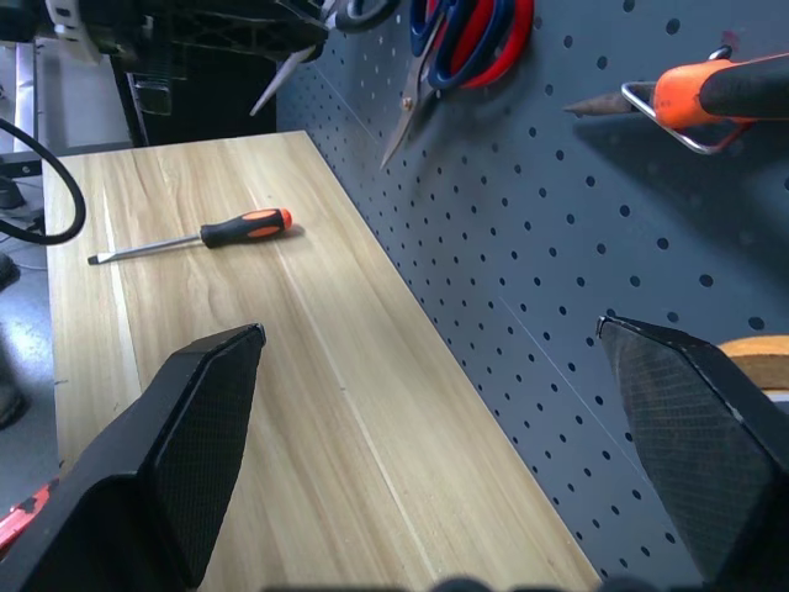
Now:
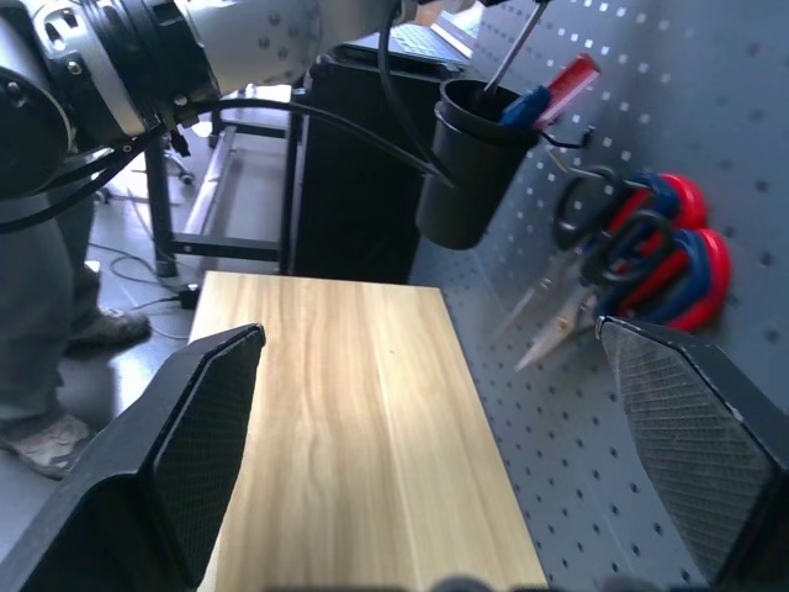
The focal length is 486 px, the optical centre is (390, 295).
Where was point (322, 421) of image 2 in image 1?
[214, 270]
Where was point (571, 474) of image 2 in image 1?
[448, 248]
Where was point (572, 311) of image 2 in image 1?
[413, 86]
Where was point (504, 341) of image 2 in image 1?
[372, 155]
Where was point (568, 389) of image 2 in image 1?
[431, 172]
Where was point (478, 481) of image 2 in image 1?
[374, 285]
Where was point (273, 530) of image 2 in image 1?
hidden
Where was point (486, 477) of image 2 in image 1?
[381, 281]
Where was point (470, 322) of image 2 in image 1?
[340, 152]
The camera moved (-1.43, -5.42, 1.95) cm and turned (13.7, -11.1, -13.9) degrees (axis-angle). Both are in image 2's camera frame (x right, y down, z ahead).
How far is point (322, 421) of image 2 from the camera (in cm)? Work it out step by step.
Match in image 1: (214, 270)
Lens distortion: small
Without the rotation = (214, 270) rotated by (-13.7, 11.1, 13.9) degrees = (310, 356)
Shift in y = 356 - 421 = -65 px
Pixels from centre = 356 - 295 = 61 px
Depth = (focal length · move down - pixels from centre · move ahead) / shift = (486 · (-5.42) - 61 · 1.95) / (-65) = (-2634.12 - 118.95) / (-65) = -2753.07 / (-65) = 42.4 cm
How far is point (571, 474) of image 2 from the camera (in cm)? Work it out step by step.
Match in image 1: (448, 248)
Lens distortion: small
Without the rotation = (448, 248) rotated by (-13.7, 11.1, 13.9) degrees = (543, 393)
Shift in y = 393 - 474 = -81 px
Pixels from centre = 393 - 295 = 98 px
Depth = (focal length · move down - pixels from centre · move ahead) / shift = (486 · (-5.42) - 98 · 1.95) / (-81) = (-2634.12 - 191.1) / (-81) = -2825.22 / (-81) = 34.9 cm
